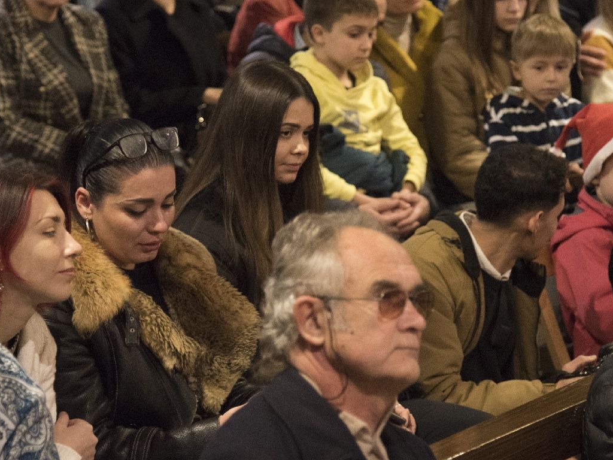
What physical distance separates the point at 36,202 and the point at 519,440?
1.12m

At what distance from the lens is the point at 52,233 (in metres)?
2.50

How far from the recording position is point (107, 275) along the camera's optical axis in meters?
2.69

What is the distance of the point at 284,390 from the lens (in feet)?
6.74

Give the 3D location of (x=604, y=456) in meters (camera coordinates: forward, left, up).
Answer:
(2.59, -0.62, -0.47)

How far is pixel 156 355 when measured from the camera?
2.72 m

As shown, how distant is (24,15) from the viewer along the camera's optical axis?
4.30 meters

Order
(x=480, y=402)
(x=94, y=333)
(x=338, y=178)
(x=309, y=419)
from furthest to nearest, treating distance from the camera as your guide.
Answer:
(x=338, y=178) > (x=480, y=402) > (x=94, y=333) > (x=309, y=419)

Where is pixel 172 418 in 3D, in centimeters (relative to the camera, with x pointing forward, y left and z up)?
(275, 29, -41)

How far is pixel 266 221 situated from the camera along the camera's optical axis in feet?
10.7

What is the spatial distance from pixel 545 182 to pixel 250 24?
2110 millimetres

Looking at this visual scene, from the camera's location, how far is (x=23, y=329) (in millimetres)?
2551

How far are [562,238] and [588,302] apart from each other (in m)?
0.24

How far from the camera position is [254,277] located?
321cm

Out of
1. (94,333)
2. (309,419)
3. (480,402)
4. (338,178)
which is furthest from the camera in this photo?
(338,178)

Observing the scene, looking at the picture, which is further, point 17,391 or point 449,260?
point 449,260

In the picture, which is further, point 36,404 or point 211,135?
point 211,135

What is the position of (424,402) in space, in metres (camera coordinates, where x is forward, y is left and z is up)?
(3.07, -0.29, -0.42)

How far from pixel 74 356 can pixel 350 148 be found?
1.86 meters

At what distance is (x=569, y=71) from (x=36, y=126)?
201 centimetres

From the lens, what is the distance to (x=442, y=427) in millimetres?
2989

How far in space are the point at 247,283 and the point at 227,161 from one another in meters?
0.34

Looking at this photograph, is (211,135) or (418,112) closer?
(211,135)
